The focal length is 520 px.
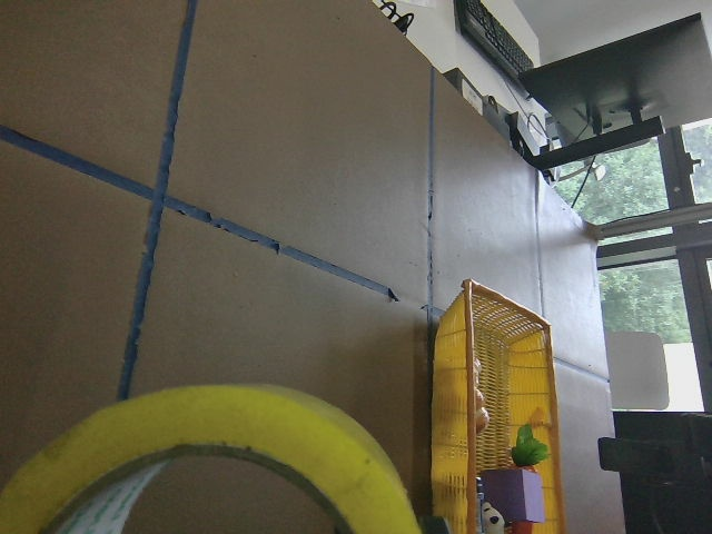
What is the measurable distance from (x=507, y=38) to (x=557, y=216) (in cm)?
51.8

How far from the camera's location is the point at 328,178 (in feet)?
1.885

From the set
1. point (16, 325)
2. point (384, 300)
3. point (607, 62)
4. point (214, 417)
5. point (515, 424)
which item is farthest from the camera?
point (607, 62)

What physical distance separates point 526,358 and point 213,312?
57.2 cm

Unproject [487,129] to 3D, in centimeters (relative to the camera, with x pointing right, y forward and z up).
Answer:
(24.1, 95.0, 25.8)

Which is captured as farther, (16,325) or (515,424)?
(515,424)

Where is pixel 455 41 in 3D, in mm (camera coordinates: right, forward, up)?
(213, 1114, 492)

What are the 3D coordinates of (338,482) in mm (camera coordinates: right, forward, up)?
(-4, 116, -47)

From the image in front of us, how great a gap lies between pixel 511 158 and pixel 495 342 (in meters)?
0.406

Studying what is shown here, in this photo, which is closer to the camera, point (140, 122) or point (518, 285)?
point (140, 122)

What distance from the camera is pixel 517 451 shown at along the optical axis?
2.468ft

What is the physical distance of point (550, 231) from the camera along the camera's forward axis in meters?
1.129

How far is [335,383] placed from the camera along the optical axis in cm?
53.0

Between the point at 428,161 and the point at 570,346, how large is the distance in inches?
23.26

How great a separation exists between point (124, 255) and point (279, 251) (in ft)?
0.507

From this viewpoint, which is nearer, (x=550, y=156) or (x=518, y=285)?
(x=518, y=285)

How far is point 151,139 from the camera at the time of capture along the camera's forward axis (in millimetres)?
411

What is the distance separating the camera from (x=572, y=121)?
122.9 cm

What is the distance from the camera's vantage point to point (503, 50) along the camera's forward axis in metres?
1.320

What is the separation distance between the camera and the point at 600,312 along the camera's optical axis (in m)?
1.327

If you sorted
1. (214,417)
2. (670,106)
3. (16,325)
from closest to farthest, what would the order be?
(214,417), (16,325), (670,106)

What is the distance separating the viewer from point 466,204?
0.834m

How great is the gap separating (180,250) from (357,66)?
366 millimetres
